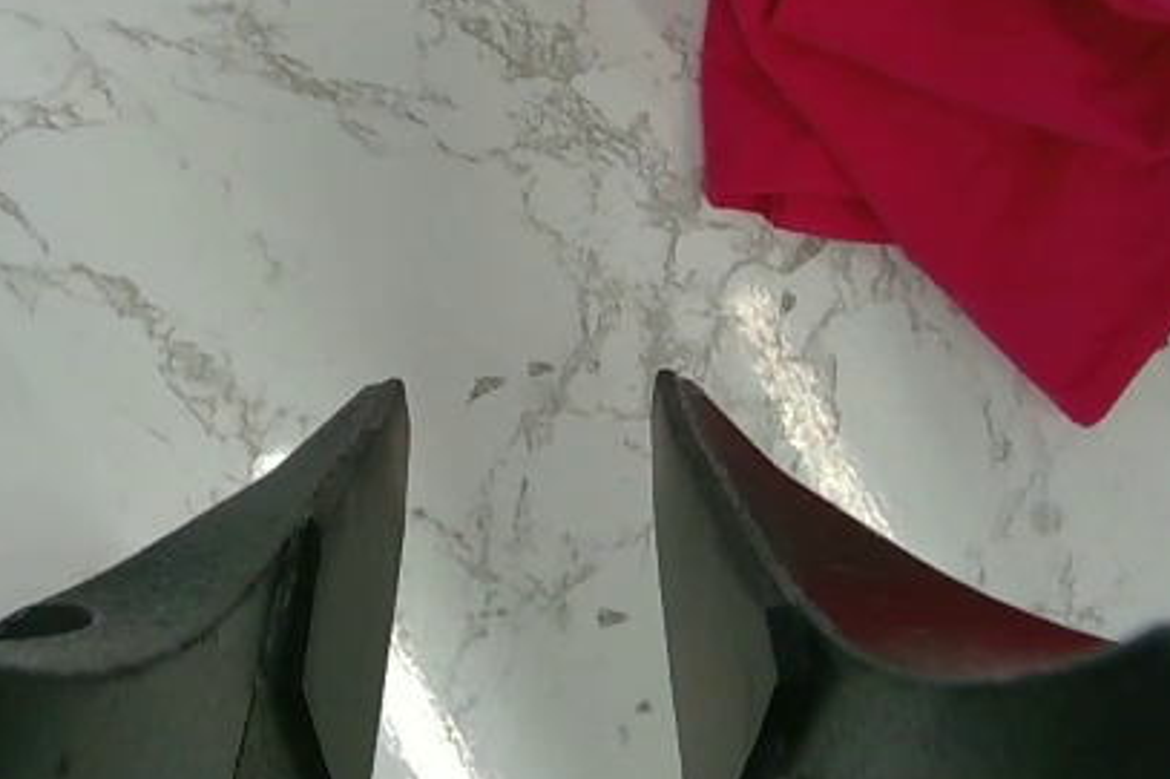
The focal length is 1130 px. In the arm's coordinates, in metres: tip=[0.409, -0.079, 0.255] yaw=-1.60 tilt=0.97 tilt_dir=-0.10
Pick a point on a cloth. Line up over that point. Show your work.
Cloth: at (1090, 110)
Going straight down, the gripper lands at: (466, 379)
Gap right in the image ≈ 0.188 m
Gap up in the image ≈ 0.081 m
Image right, in the arm's axes = (cos(yaw), sin(yaw)) = (cos(-1.60), sin(-1.60)) = (-0.029, -1.000)
Image up, in the arm's axes = (-sin(yaw), cos(yaw)) = (1.000, -0.029)
Move = gap right · image right + gap up · image up = 0.188 · (-0.029, -1.000) + 0.081 · (1.000, -0.029) = (0.076, -0.190) m
New position = tip + move = (0.409, -0.079) + (0.076, -0.190) = (0.485, -0.269) m
Distance to move = √(0.076² + (-0.190)²) = 0.205 m
Already lined up (within 0.02 m)? 0.205 ≥ 0.02, so no
